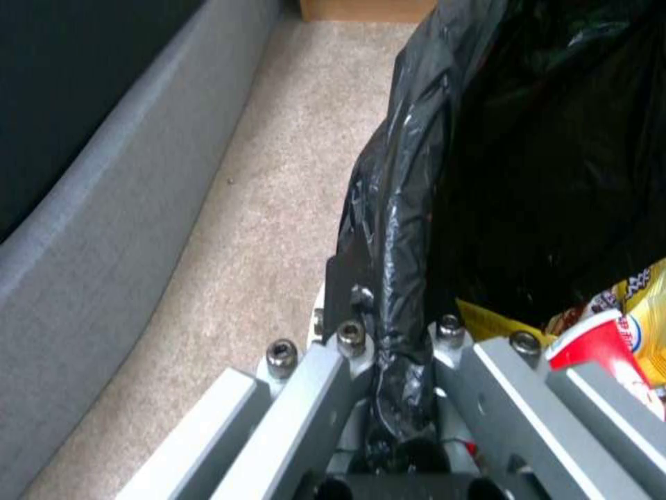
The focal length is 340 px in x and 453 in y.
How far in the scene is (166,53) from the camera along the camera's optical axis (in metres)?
0.505

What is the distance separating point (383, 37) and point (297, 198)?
37.6 centimetres

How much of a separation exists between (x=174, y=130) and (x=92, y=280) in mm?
200

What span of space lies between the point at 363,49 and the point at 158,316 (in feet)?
1.864

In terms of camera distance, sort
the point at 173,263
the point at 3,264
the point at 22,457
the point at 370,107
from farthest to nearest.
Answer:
the point at 370,107
the point at 173,263
the point at 22,457
the point at 3,264

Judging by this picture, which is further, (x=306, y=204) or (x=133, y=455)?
(x=306, y=204)

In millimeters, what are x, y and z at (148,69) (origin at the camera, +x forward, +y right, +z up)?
(484, -268, 197)

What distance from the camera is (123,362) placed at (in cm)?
48.2

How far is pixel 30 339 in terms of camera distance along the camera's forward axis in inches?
14.37

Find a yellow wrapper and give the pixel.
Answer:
(648, 306)

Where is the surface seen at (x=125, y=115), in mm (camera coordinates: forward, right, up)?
(444, -276, 134)

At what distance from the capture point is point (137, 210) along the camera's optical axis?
46.0cm

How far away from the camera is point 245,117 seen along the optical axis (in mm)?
711

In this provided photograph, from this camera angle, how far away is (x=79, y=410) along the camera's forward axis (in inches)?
17.46

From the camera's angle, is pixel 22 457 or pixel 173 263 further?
pixel 173 263

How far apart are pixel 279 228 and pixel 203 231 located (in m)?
0.138

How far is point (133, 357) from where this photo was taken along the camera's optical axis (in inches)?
19.02

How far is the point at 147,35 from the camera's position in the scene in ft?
1.564
